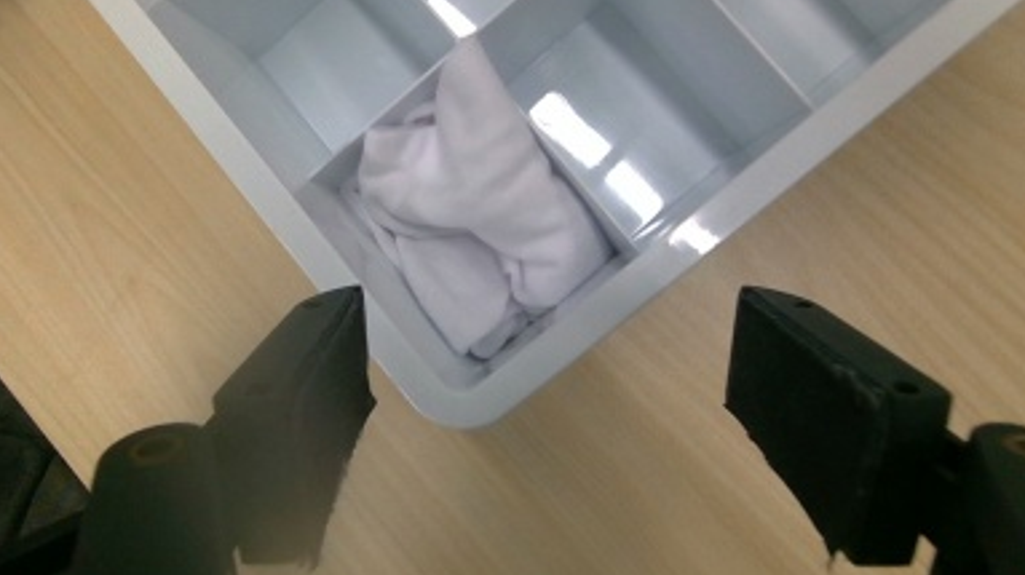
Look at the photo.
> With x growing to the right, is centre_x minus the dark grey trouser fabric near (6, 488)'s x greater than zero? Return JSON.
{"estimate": "yes"}
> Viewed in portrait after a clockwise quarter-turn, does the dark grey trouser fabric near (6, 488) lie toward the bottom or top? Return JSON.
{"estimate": "top"}
